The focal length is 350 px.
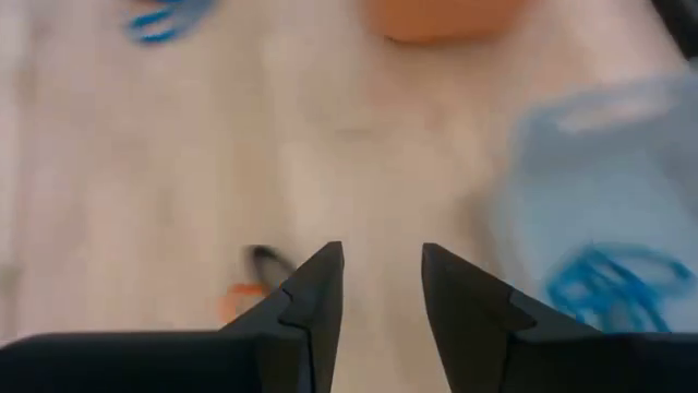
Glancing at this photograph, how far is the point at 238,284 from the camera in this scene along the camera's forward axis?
22.6 centimetres

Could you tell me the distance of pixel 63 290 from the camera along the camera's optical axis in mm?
231

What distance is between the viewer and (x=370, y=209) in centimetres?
23.7

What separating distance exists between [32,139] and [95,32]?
0.10 m

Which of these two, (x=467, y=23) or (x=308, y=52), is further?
(x=308, y=52)

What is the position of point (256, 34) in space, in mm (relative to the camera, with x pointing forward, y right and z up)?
(288, -77, 134)

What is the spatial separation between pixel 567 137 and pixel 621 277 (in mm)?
98

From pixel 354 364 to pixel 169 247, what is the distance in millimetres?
143

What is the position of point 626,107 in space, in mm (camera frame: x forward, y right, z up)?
(250, 197, 65)

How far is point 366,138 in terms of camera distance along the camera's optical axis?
9.97 inches

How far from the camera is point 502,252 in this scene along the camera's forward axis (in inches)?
8.67

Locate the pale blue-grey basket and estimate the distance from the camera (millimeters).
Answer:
(611, 164), 233 millimeters

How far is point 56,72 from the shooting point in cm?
28.8

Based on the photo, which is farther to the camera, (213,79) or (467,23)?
(213,79)

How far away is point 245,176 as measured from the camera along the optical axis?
0.25 m

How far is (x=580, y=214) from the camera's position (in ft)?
0.74

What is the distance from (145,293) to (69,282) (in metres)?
0.05

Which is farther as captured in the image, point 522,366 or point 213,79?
point 213,79
